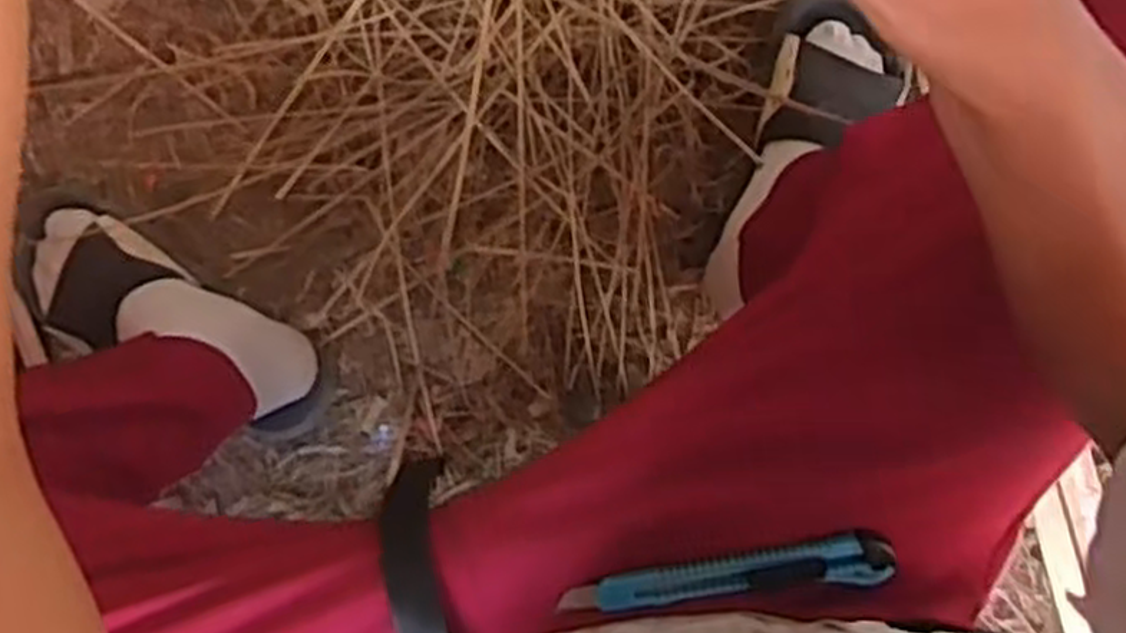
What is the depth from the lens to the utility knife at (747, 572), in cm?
53.5
